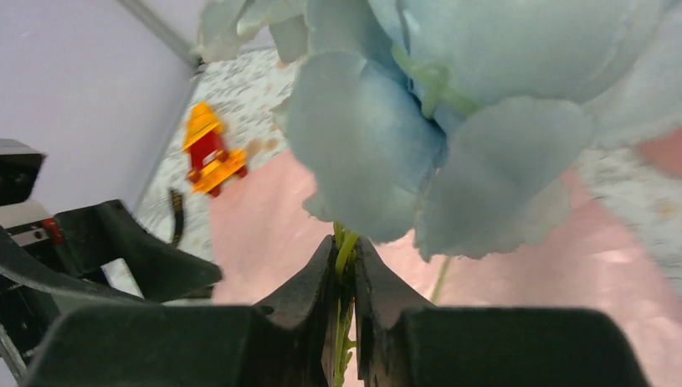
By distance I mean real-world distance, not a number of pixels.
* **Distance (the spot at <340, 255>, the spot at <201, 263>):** 219 mm.
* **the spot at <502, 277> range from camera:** 401 mm.
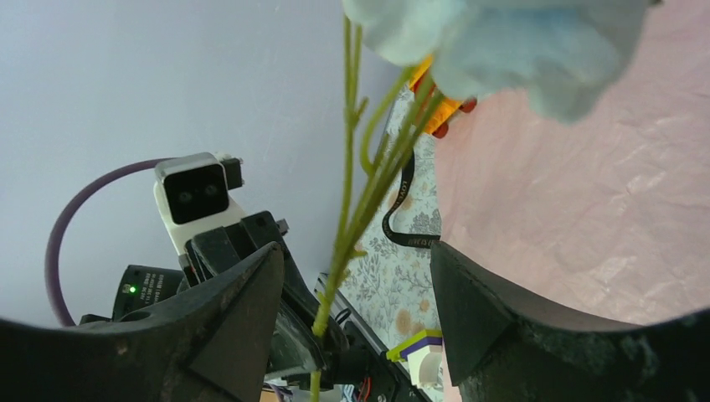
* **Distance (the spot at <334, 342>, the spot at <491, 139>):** 402 mm.
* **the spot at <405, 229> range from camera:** 623 mm.
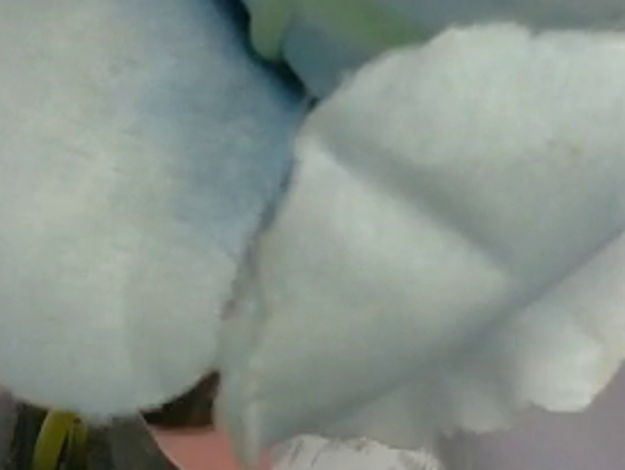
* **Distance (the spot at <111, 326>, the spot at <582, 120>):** 35 mm.
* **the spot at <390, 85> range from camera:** 73 mm.
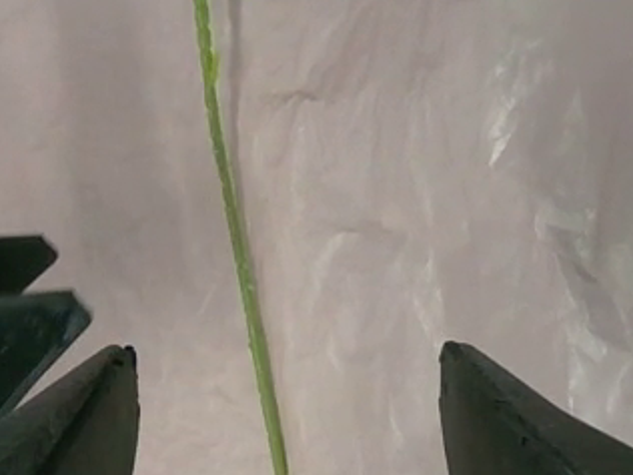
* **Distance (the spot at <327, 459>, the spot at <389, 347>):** 63 mm.
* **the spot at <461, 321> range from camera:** 312 mm.
